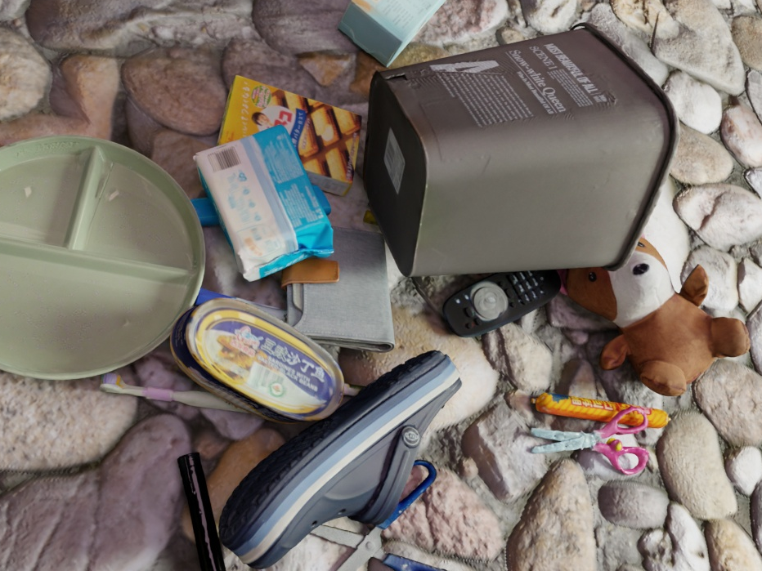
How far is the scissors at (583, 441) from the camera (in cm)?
74.7
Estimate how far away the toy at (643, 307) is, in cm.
77.9
